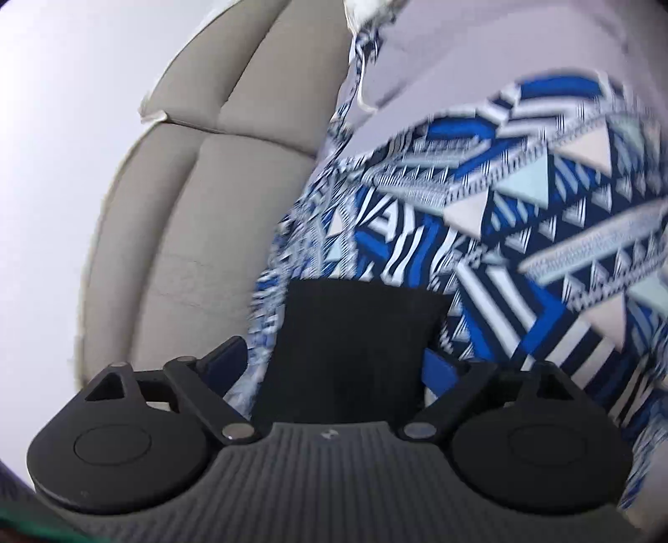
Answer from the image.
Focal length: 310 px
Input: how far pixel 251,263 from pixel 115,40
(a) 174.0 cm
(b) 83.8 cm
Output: b
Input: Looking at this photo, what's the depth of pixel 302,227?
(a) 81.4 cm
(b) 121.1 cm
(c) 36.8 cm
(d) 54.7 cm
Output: c
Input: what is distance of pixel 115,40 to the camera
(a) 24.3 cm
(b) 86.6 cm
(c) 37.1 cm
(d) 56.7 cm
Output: d
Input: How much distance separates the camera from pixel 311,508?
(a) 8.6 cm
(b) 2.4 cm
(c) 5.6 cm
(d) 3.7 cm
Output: d
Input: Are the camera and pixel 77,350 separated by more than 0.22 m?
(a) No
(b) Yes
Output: b
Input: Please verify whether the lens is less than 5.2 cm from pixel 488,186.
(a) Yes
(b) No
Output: b
